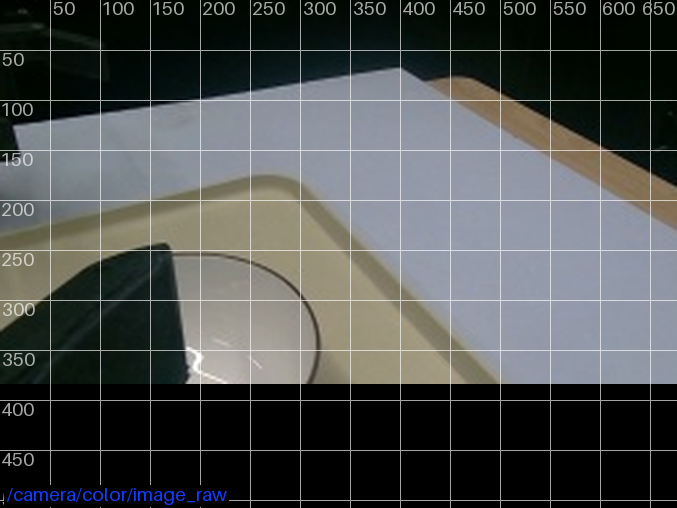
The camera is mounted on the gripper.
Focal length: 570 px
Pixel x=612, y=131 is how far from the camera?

Around 1.625 m

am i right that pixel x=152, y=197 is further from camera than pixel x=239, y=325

Yes

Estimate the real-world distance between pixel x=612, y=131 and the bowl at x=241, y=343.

Around 1.647 m

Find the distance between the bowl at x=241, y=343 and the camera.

Around 0.242 m

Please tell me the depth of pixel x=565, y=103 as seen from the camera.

Around 1.686 m

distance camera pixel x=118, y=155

Around 0.481 m

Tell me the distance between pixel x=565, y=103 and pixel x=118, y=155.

Around 1.506 m

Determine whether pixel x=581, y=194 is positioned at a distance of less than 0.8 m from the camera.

Yes

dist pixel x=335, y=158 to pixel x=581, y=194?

Around 0.206 m

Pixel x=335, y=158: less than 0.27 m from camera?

No

